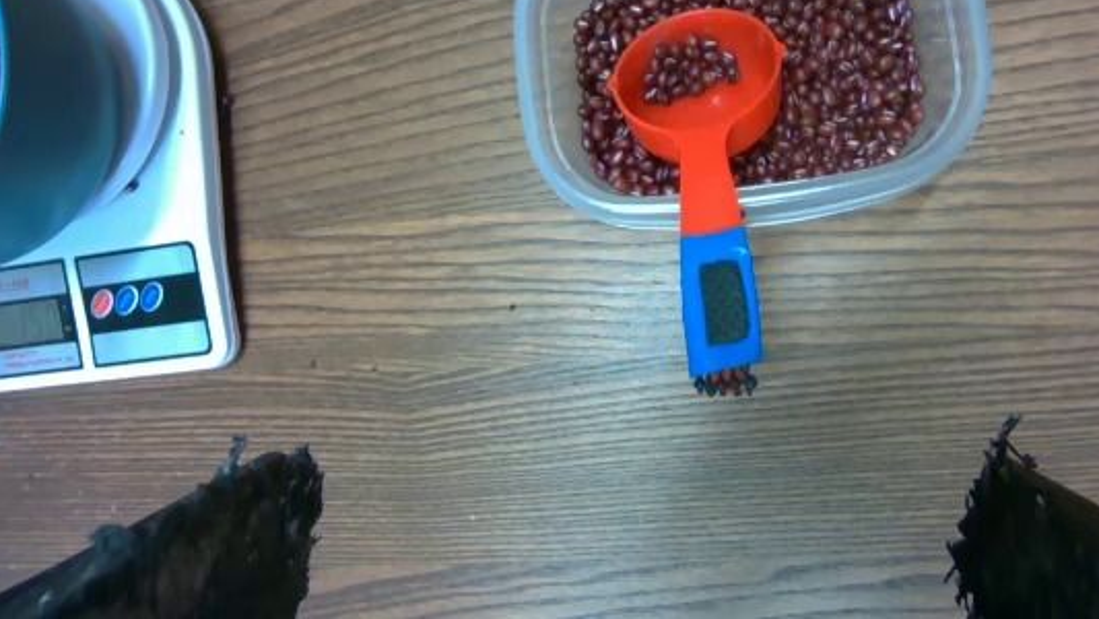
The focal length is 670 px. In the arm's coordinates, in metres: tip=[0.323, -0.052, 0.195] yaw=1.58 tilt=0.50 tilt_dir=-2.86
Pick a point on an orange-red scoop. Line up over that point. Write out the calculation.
Orange-red scoop: pixel (704, 93)
Where the gripper would land: (701, 381)
Error right in the image ≈ -0.005 m
Error up in the image ≈ 0.105 m
Image right, in the arm's axes = (cos(yaw), sin(yaw)) = (cos(1.58), sin(1.58)) = (-0.009, 1.000)
Image up, in the arm's axes = (-sin(yaw), cos(yaw)) = (-1.000, -0.009)
Move = error right * image right + error up * image up = -0.005 * (-0.009, 1.000) + 0.105 * (-1.000, -0.009) = (-0.105, -0.006) m
New position = tip + move = (0.323, -0.052) + (-0.105, -0.006) = (0.218, -0.058) m
Distance to move = sqrt((-0.105)^2 + (-0.006)^2) = 0.105 m
Lined up already (within 0.02 m)? 0.105 >= 0.02, so no
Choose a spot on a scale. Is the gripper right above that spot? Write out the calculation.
Scale: pixel (120, 267)
Where the gripper would land: (701, 381)
Error right in the image ≈ -0.290 m
Error up in the image ≈ 0.034 m
Image right, in the arm's axes = (cos(yaw), sin(yaw)) = (cos(1.58), sin(1.58)) = (-0.009, 1.000)
Image up, in the arm's axes = (-sin(yaw), cos(yaw)) = (-1.000, -0.009)
Move = error right * image right + error up * image up = -0.290 * (-0.009, 1.000) + 0.034 * (-1.000, -0.009) = (-0.031, -0.290) m
New position = tip + move = (0.323, -0.052) + (-0.031, -0.290) = (0.292, -0.342) m
Distance to move = sqrt((-0.031)^2 + (-0.290)^2) = 0.292 m
Lined up (within 0.02 m)? 0.292 >= 0.02, so no
